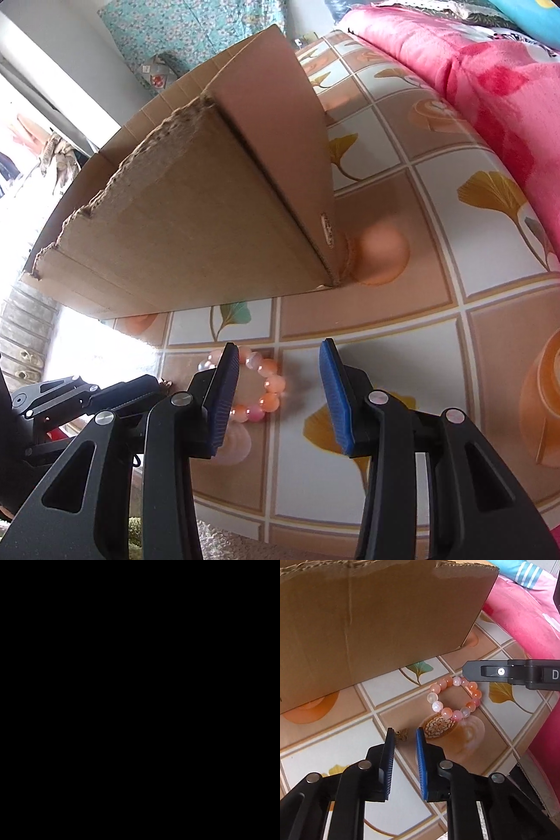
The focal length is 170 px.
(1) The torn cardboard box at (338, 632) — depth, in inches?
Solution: 3.5
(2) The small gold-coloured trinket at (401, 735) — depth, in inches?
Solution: 5.3
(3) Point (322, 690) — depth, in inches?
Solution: 4.9
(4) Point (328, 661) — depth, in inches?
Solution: 4.1
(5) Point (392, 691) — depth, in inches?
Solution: 6.0
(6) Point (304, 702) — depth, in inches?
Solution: 4.8
